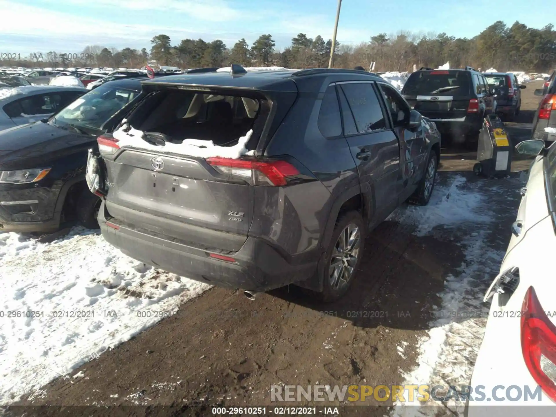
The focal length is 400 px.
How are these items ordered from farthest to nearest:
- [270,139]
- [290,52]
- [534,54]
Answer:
[534,54]
[290,52]
[270,139]

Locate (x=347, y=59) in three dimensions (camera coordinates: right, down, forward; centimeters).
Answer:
(734, -1584, 4288)

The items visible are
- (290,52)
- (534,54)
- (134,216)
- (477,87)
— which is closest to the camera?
(134,216)

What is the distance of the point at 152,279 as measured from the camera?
13.2 ft

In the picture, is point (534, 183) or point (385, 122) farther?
point (385, 122)

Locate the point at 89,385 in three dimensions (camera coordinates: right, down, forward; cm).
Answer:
(-128, 120, 275)

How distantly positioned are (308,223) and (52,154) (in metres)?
3.41

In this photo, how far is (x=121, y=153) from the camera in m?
3.13

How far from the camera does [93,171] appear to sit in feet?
11.5

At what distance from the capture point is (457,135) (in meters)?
9.60

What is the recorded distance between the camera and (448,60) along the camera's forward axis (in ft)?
165

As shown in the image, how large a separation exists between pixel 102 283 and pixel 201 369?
5.31 ft

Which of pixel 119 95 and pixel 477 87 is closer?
pixel 119 95

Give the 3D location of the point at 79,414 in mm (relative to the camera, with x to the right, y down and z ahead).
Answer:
(-1238, 1283, 2514)

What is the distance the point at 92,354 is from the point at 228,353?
1.02m

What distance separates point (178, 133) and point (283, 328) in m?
1.93

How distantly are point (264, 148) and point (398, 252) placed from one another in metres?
2.69

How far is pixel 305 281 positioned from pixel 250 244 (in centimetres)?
76

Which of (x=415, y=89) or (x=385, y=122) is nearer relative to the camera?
(x=385, y=122)

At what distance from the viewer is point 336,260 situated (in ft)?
11.5

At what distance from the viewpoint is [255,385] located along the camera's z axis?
2758mm

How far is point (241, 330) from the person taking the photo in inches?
131

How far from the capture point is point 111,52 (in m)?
70.2
